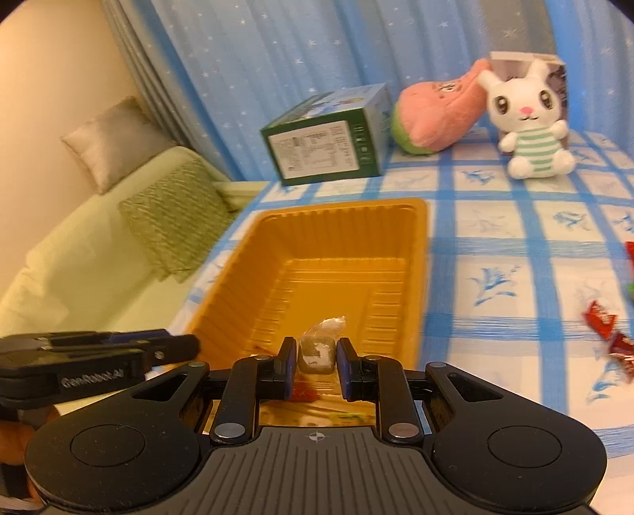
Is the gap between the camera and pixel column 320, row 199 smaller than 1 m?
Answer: Yes
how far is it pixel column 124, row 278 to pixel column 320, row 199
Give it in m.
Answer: Roughly 1.024 m
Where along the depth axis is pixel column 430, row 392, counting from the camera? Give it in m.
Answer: Roughly 0.082 m
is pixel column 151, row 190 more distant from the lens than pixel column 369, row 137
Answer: Yes
